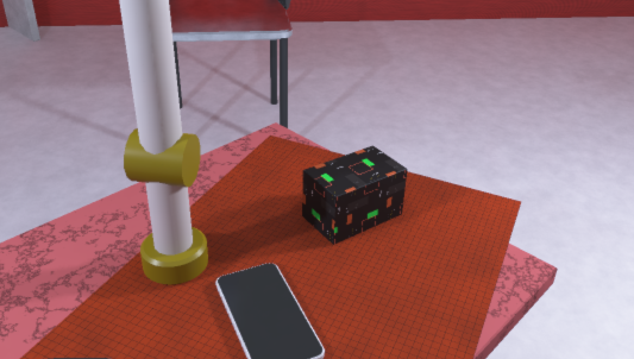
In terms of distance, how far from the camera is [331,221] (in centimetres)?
79.6

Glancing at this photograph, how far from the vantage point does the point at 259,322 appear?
68.7cm

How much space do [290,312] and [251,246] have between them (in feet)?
0.44

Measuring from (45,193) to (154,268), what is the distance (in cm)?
141.8

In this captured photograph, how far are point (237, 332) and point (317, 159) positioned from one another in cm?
37.3

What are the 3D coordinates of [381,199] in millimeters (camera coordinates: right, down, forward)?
(86, 26, 823)

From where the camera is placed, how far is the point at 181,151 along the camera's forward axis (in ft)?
2.15

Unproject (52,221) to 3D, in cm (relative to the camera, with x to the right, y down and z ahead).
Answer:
(-34.9, 5.5, 84.1)

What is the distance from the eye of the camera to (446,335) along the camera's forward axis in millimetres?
686

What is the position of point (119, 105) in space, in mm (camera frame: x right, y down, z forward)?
(-786, -298, 2493)

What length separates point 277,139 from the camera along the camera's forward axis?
1034mm

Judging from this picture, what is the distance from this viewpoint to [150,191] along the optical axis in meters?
0.69

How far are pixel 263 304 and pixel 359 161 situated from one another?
0.24 meters

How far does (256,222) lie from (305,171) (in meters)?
0.10

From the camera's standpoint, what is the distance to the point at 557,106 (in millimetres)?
2595

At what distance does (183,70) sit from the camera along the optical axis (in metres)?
2.79

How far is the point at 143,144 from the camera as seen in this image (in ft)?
2.16
